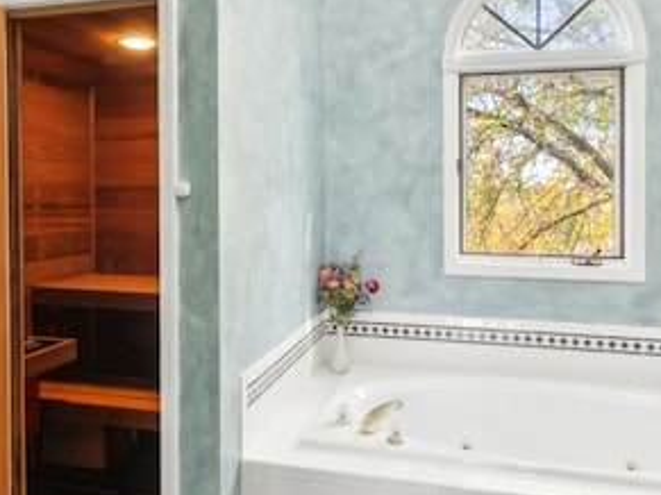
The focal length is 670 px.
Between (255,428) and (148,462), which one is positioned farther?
(148,462)

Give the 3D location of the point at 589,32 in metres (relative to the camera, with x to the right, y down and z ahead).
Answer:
(1.13, -0.96, 3.00)

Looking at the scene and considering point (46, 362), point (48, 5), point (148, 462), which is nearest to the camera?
point (48, 5)

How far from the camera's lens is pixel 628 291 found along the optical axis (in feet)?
9.96

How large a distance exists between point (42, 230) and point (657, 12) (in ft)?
10.1

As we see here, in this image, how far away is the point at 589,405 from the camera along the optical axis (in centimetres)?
294

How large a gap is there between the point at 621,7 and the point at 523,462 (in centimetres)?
196

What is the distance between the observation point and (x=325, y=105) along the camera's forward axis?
3213 mm

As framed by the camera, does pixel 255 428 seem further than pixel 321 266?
No

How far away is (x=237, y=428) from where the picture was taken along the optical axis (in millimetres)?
2212

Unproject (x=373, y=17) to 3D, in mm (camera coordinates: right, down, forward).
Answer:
(196, -1099, 3134)

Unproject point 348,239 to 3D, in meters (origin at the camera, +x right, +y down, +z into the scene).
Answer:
(0.08, -0.05, 3.27)

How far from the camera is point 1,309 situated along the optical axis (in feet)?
6.89

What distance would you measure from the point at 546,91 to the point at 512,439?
155 centimetres

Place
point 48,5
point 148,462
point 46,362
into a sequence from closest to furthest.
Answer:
point 48,5 < point 46,362 < point 148,462

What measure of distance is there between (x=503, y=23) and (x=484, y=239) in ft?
3.27

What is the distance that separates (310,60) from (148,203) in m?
1.41

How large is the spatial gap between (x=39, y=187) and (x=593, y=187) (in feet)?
8.89

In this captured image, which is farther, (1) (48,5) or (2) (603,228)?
(2) (603,228)

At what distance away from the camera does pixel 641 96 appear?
116 inches

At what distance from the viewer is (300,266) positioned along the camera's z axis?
115 inches

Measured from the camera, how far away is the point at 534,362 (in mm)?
3120

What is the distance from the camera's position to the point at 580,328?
3.07 metres
